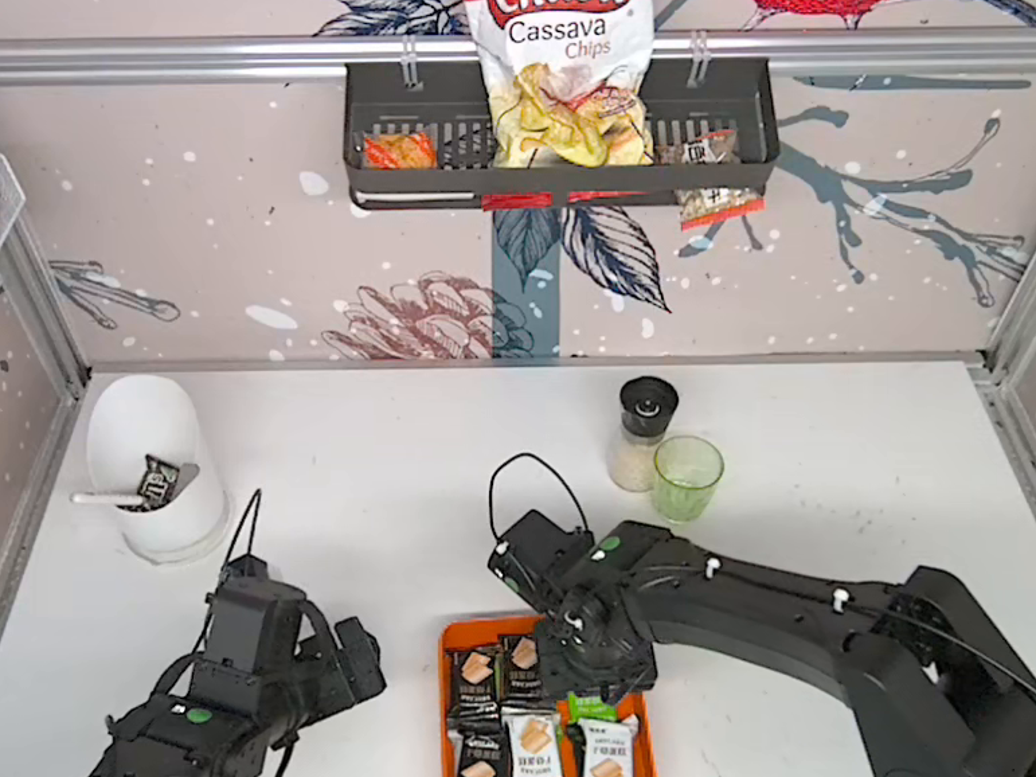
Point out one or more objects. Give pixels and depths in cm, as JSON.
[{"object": "white rounded container", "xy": [147, 452], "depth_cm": 105.9}, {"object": "green translucent cup", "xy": [687, 471], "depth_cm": 107.3}, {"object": "black cap spice shaker", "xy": [649, 406], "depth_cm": 103.1}]
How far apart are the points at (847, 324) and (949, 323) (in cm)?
12.7
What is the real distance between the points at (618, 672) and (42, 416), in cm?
82.3
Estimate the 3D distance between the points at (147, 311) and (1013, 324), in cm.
107.6
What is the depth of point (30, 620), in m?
1.01
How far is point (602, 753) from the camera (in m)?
0.87
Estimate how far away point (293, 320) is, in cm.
122.8
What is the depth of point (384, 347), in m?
1.26
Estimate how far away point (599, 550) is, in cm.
71.3
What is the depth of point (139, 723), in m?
0.62
